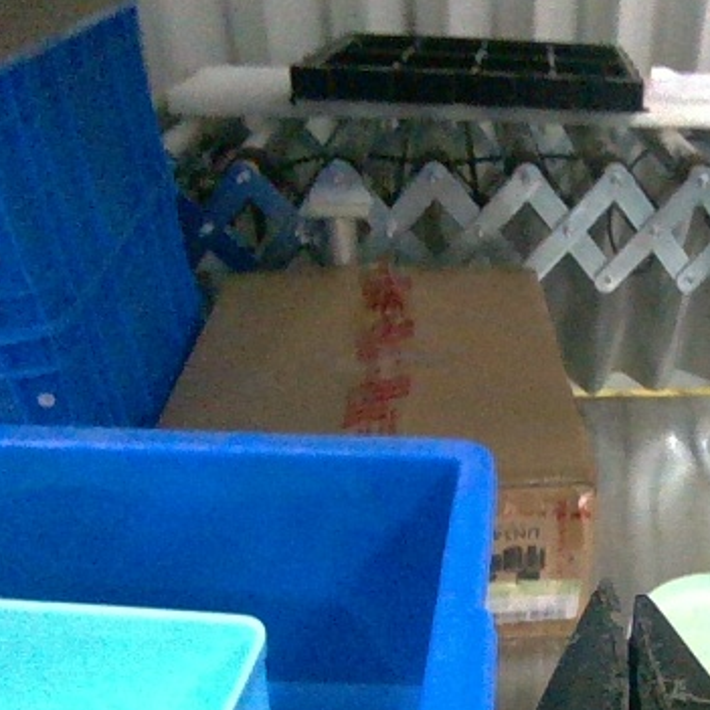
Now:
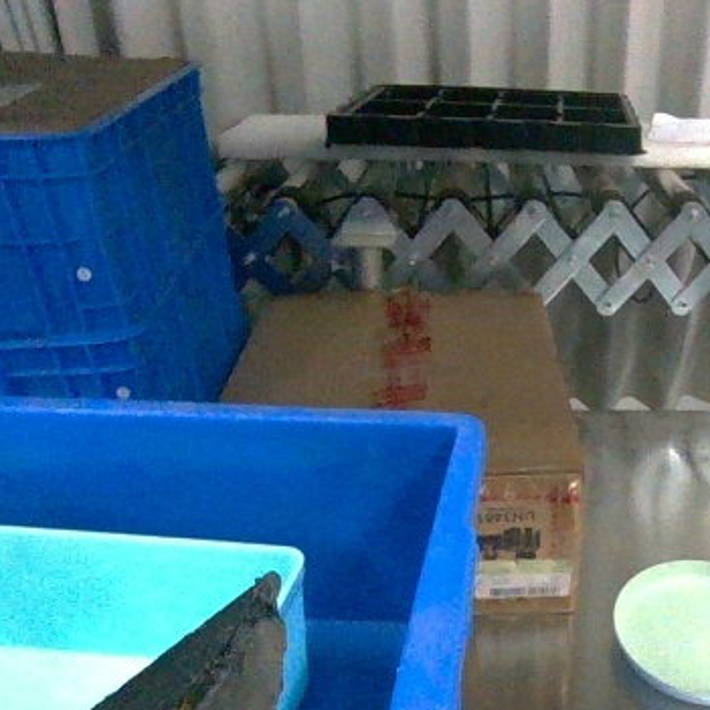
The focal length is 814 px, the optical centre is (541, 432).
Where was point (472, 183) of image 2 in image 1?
[454, 144]
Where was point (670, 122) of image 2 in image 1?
[671, 77]
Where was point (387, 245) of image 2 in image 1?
[361, 215]
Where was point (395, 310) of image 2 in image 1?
[372, 289]
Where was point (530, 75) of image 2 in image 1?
[515, 23]
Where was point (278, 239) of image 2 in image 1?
[238, 208]
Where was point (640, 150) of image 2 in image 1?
[641, 108]
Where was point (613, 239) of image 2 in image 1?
[614, 207]
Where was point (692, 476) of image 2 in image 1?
[698, 469]
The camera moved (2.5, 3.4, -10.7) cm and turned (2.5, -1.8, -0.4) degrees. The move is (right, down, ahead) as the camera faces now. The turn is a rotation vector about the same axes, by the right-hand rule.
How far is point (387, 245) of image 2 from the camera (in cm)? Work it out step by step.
In image 1: (361, 215)
Lens distortion: small
Corrected for the turn = (361, 215) rotated by (-2.5, 1.8, 0.4) degrees = (391, 253)
Shift in y = 253 - 245 = 8 px, too small to triangulate
Depth ~ 110.7 cm
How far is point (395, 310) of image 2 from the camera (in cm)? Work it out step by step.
In image 1: (372, 289)
Lens distortion: small
Corrected for the turn = (372, 289) rotated by (-2.5, 1.8, 0.4) degrees = (400, 325)
Shift in y = 325 - 310 = 15 px
Pixels from centre = 325 - 432 = -107 px
Depth = (focal length * move down - pixels from centre * move ahead) / shift = (814 * 3.4 - (-107) * (-10.7)) / 15 = (2767.6 - 1144.9) / 15 = 1622.7 / 15 = 108.2 cm
